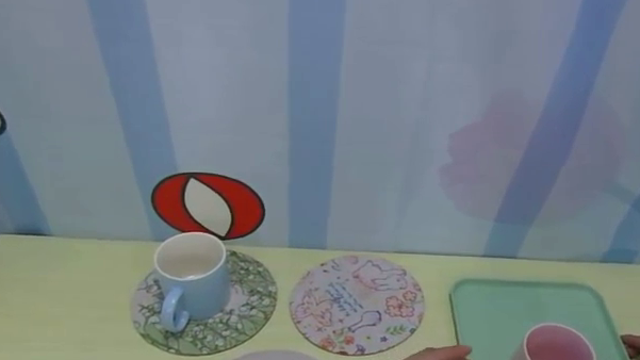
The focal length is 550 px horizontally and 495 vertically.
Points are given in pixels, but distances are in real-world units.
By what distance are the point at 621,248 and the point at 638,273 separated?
49mm

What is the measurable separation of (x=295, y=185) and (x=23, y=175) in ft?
1.090

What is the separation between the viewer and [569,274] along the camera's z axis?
2.515 feet

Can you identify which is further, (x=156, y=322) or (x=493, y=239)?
(x=493, y=239)

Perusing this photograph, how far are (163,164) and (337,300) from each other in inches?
11.37

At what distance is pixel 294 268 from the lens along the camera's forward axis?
30.09 inches

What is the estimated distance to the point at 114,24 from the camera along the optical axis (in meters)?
0.566

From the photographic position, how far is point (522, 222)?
29.39 inches

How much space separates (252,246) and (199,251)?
0.444 feet

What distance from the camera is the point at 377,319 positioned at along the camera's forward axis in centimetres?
69.9

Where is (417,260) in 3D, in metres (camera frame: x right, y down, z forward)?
(0.142, 0.129, 0.784)

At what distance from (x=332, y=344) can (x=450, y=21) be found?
0.431 m

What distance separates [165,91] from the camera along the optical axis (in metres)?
0.613

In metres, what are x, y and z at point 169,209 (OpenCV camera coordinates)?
(-0.194, 0.043, 0.745)

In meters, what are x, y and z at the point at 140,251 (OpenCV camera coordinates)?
(-0.243, 0.109, 0.785)

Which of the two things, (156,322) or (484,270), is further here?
(484,270)

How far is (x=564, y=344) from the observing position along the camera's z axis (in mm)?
569

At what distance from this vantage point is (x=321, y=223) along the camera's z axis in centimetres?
75.3

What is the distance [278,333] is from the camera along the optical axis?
0.676m

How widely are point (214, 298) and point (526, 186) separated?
42.8 centimetres
